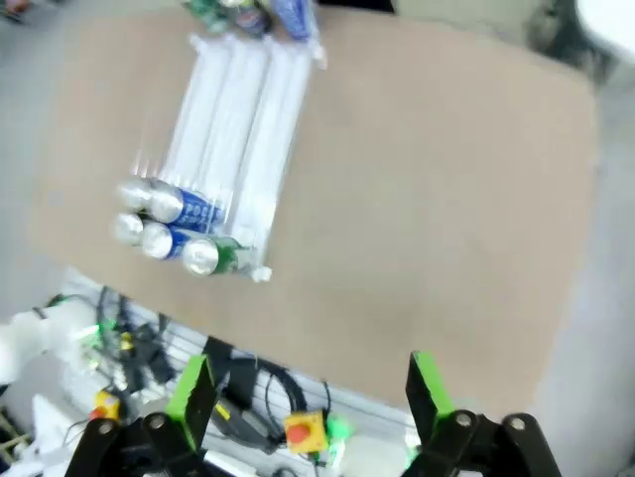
### Give the depth of the spot at (559, 413) relative to the camera.
a: 84.9 in
b: 48.2 in
c: 149.5 in
b

### Depth order question: does the spot at (577, 378) come after the spot at (116, 239) going away from the camera?
a: Yes
b: No
a

### Estimate how far from the lens the spot at (499, 87) is.
a: 11.3 in
b: 31.4 in
c: 18.8 in
d: 52.3 in
c

### Not the pixel distance, the real one: how far is the spot at (499, 87) from the spot at (269, 427)?
a: 9.5 in
b: 30.9 in
c: 20.8 in
d: 14.0 in
b

### Please tell me the depth of the spot at (132, 247) as seen from the camera.
a: 24.9 in
b: 16.6 in
a

